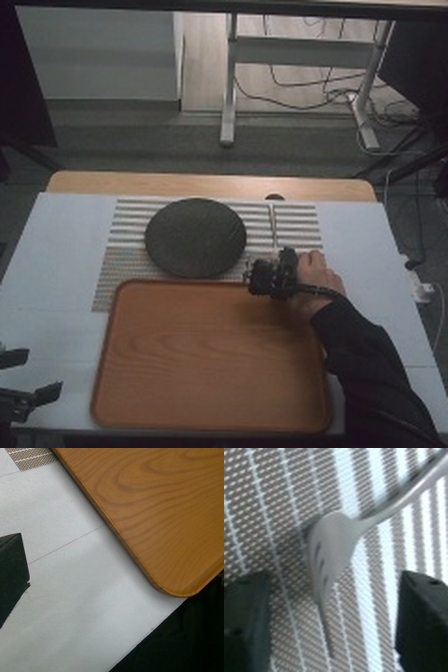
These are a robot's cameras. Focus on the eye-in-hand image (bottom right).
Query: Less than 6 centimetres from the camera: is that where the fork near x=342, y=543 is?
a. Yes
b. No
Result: b. No
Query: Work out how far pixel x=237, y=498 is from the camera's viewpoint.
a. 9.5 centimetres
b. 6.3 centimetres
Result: a. 9.5 centimetres
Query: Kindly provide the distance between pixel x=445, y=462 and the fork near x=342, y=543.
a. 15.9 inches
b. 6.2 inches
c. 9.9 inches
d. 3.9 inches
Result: d. 3.9 inches
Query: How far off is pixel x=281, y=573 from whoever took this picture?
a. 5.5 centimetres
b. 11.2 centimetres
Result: b. 11.2 centimetres
